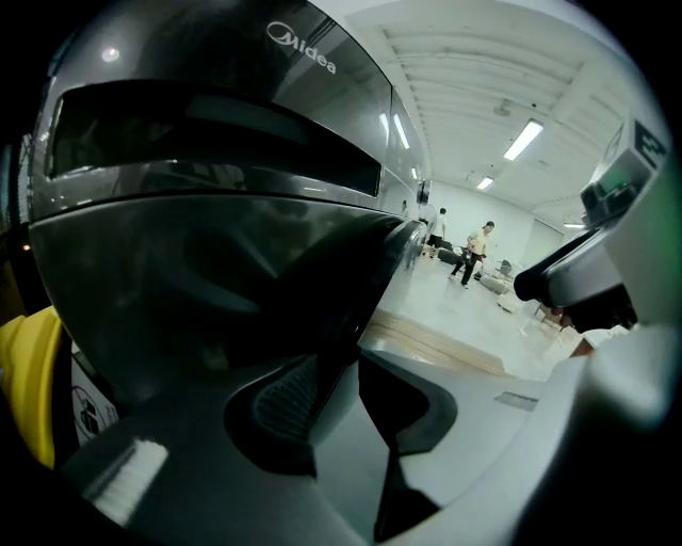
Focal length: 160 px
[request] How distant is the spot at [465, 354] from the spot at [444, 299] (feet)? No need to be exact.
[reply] 4 feet.
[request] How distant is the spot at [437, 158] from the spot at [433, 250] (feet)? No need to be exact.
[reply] 8 feet.
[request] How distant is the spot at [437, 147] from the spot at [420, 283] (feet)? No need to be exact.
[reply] 10 feet.
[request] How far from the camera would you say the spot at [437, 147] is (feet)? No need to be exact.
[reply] 9 feet.
